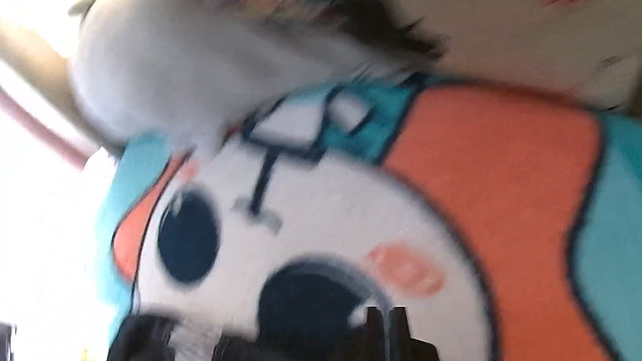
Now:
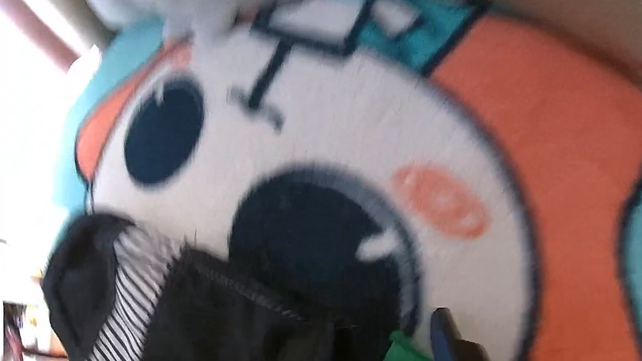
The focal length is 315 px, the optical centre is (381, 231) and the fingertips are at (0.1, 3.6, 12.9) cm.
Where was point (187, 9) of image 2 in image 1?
[183, 127]
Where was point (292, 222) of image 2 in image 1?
[300, 307]
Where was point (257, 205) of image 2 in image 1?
[272, 296]
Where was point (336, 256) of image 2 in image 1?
[335, 328]
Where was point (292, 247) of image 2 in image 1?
[303, 324]
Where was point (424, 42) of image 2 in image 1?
[376, 132]
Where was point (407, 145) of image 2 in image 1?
[373, 229]
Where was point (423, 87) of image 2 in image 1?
[380, 176]
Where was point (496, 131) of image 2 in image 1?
[441, 201]
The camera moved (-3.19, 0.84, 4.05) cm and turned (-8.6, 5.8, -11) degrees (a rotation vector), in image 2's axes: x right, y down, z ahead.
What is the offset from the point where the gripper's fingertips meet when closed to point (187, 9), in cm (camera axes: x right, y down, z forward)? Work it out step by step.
Same point in image 1: (183, 127)
Lens distortion: too large to triangulate
Estimated depth: about 16.1 cm
Right of the camera: about -14.9 cm
Down from the camera: about -17.0 cm
From the fingertips = (right, down, depth) - fingertips = (-14.9, -17.0, 16.1) - (0.1, 3.6, 12.9) = (-15.0, -20.6, 3.2) cm
If I closed now, would that point be between the fingertips? no
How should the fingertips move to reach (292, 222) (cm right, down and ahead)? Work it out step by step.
Same point in image 1: (300, 307)
Lens distortion: small
Corrected for the turn = (300, 307) rotated by (8.6, -5.8, 11) degrees = (258, 240)
Disparity in x = 258 - 292 = -34 px
Pixels from centre = 258 - 381 = -123 px
Depth = (focal length * move right - pixels from centre * move ahead) / disparity = (315 * (-3.19) - (-123) * 4.05) / (-34) = (-1004.85 - (-498.15)) / (-34) = -506.7 / (-34) = 14.9 cm
Right of the camera = (x - centre x) * depth / focal length = (292 - 381) * 14.9 / 315 = -4.2 cm
Down from the camera = (y - centre y) * depth / focal length = (222 - 231) * 14.9 / 315 = -0.4 cm
From the fingertips = (right, down, depth) - fingertips = (-4.2, -0.4, 14.9) - (0.1, 3.6, 12.9) = (-4.3, -4.0, 2.0) cm
If I closed now, would that point be between the fingertips? no
